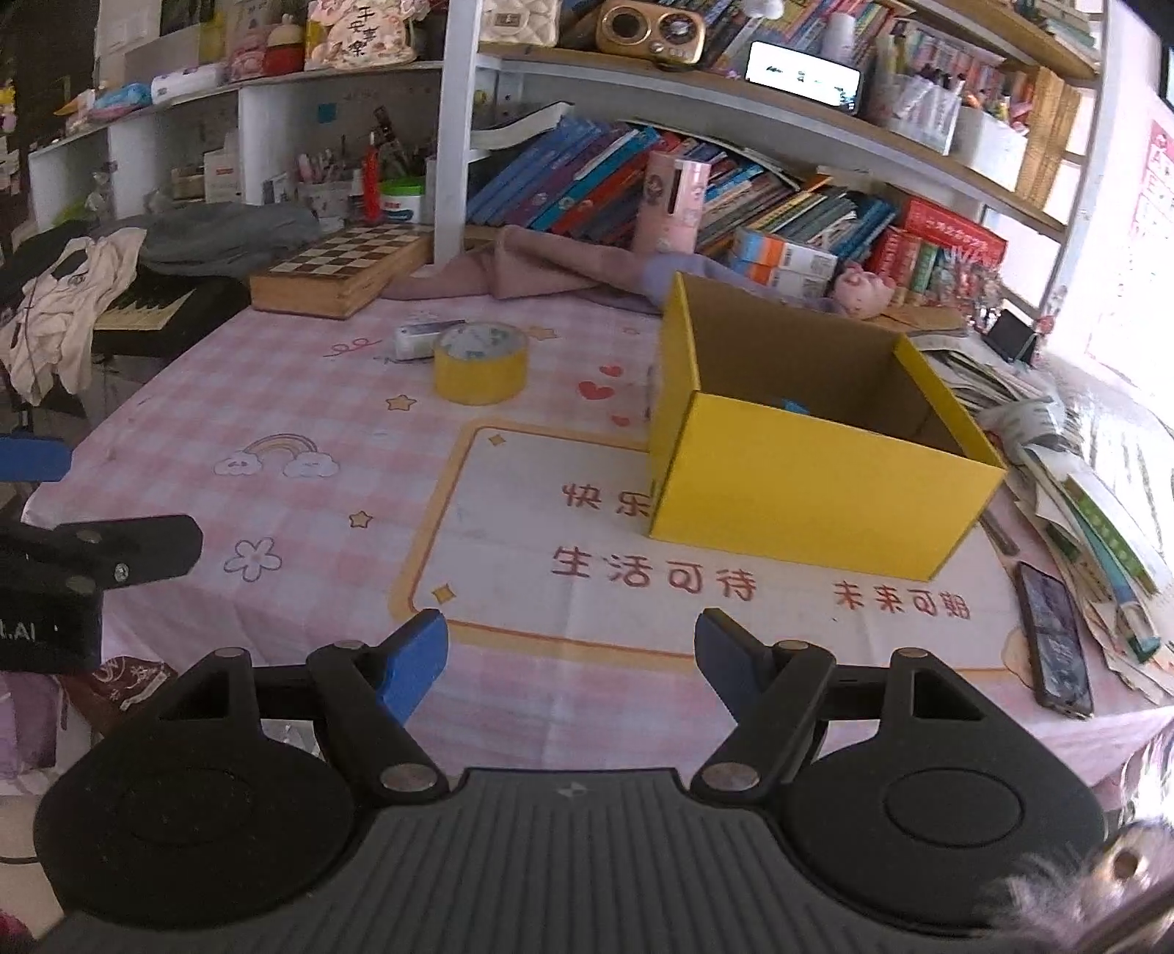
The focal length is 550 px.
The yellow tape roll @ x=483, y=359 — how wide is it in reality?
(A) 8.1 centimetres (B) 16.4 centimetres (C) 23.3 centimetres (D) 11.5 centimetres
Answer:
A
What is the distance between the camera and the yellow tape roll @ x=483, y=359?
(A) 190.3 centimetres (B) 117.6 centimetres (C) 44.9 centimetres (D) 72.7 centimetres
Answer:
C
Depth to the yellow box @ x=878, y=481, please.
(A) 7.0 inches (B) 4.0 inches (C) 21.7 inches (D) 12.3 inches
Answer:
D
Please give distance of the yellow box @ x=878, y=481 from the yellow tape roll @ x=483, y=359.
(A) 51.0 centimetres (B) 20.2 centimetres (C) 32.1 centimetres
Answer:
C
